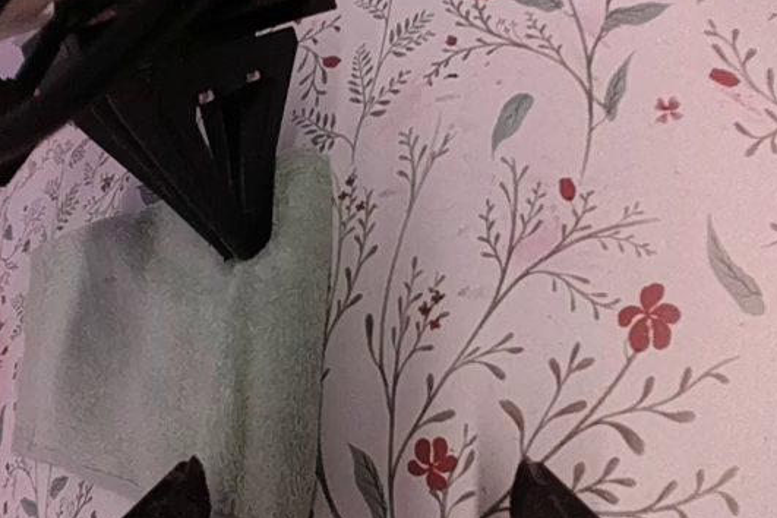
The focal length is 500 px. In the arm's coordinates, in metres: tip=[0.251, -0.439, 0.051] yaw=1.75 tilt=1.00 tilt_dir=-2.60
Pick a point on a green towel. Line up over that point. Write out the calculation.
Green towel: at (169, 353)
Where the gripper would land: (440, 479)
Error right in the image ≈ -0.112 m
Error up in the image ≈ 0.048 m
Image right, in the arm's axes = (cos(yaw), sin(yaw)) = (cos(1.75), sin(1.75)) = (-0.178, 0.984)
Image up, in the arm's axes = (-sin(yaw), cos(yaw)) = (-0.984, -0.178)
Move = error right * image right + error up * image up = -0.112 * (-0.178, 0.984) + 0.048 * (-0.984, -0.178) = (-0.027, -0.119) m
Goal = tip + move = (0.251, -0.439) + (-0.027, -0.119) = (0.224, -0.558) m
Length of the move = sqrt((-0.027)^2 + (-0.119)^2) = 0.122 m
Already lined up (within 0.02 m)? 0.122 >= 0.02, so no
